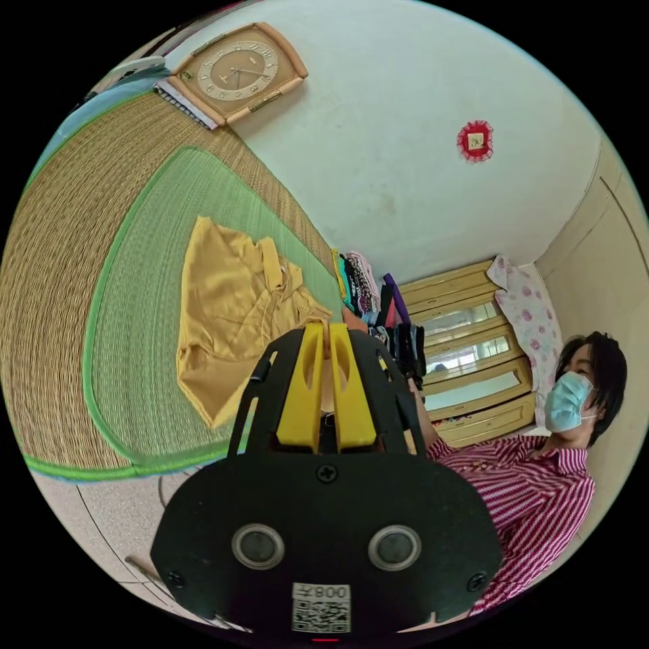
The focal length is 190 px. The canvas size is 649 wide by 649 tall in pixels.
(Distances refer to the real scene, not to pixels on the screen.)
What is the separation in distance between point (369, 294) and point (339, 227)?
43.2cm

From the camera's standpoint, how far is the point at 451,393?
144.8cm

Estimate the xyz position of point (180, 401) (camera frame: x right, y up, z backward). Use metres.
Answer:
(-0.206, -0.100, -0.212)

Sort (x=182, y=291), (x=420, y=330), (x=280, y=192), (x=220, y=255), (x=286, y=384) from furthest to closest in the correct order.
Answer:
(x=420, y=330), (x=280, y=192), (x=220, y=255), (x=182, y=291), (x=286, y=384)

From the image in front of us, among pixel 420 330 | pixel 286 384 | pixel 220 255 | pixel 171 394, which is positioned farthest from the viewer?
pixel 420 330

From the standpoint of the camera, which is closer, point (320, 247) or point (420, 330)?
point (320, 247)

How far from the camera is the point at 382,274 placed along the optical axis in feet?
5.11

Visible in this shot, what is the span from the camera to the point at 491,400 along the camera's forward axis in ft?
4.05

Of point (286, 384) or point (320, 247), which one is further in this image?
point (320, 247)

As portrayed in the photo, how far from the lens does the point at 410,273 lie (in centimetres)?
166.6

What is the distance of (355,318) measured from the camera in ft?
3.53

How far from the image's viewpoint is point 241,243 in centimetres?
40.9

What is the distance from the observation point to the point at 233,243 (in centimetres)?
38.5

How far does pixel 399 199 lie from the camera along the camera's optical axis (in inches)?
33.02

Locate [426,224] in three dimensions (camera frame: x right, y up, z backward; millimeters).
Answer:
(658, 697, -1043)

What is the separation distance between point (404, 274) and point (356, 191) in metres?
1.08

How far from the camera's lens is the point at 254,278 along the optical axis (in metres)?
0.43

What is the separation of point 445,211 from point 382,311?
835 mm

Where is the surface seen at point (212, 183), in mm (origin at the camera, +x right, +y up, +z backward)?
(-282, 362, -334)

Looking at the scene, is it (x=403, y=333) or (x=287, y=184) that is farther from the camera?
(x=403, y=333)

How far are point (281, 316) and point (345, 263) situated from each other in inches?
31.64

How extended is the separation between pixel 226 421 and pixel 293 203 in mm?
887

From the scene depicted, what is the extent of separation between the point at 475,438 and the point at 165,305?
217.5 centimetres
